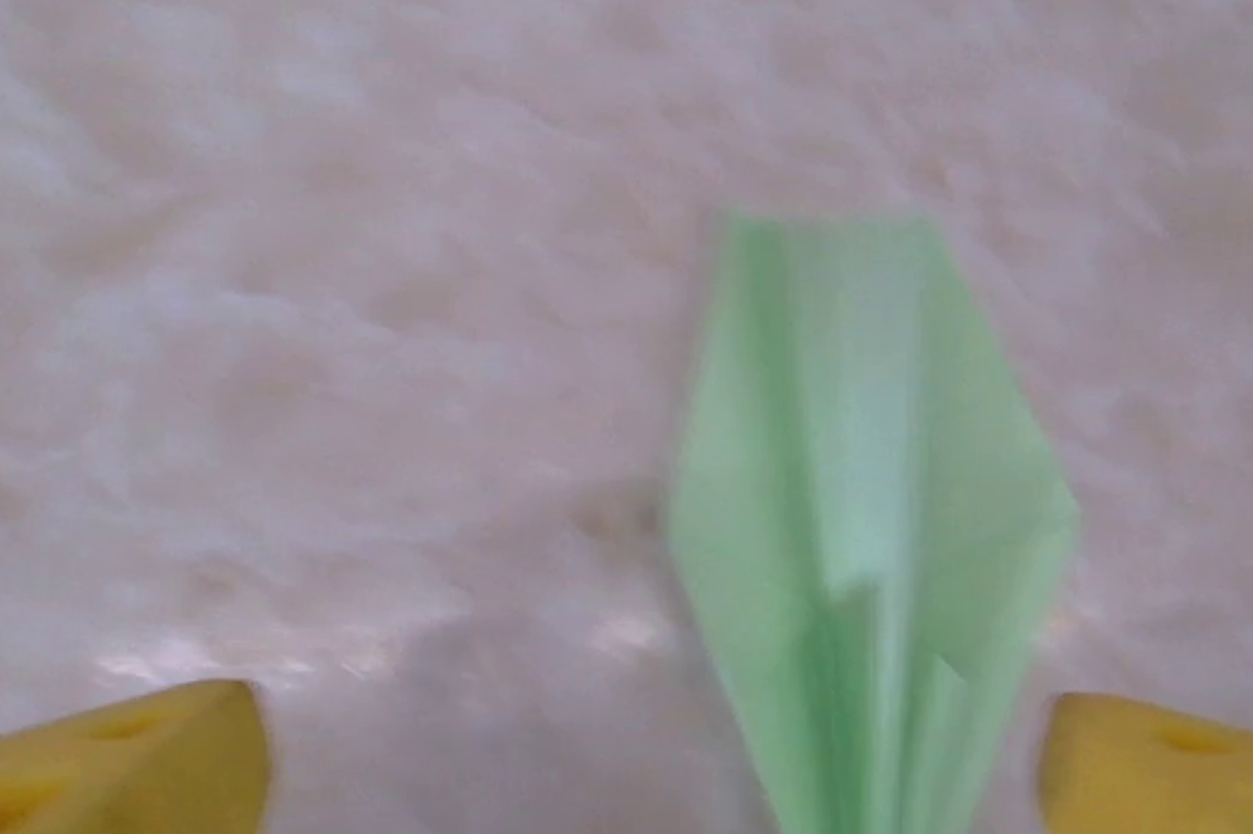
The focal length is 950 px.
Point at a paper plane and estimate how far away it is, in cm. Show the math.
Pixel: (866, 577)
Edges: (748, 218), (980, 800)
Size in pixels = √((980 - 748)² + (800 - 218)²) = 627 px
Actual size ≈ 16.7 cm
Distance = focal length × actual size / size in pixels = 950 × 16.7 / 627 = 25.3 cm
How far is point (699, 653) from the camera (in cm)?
24.0
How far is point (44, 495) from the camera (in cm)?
23.1
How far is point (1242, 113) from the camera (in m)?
0.299
